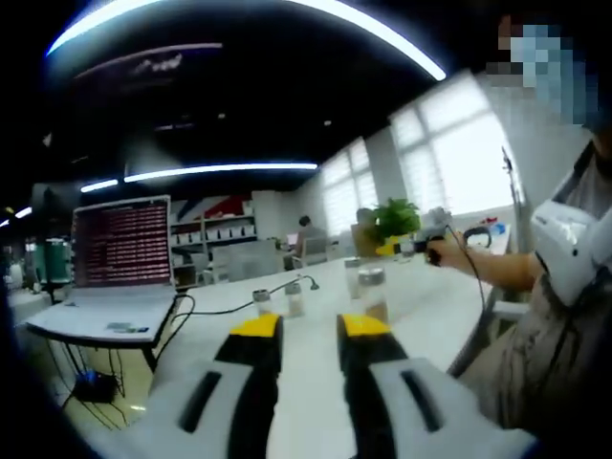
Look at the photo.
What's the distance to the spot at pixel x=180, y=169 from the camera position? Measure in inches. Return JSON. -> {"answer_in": 119.8}
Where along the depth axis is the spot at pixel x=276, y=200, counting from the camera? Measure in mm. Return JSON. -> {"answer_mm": 5651}
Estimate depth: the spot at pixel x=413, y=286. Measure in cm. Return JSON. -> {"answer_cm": 55.4}
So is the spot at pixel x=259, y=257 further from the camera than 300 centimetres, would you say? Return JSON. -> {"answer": false}
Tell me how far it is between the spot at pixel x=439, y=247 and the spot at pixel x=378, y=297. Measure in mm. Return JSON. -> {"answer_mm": 204}
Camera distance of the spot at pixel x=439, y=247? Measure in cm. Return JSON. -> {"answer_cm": 40.3}
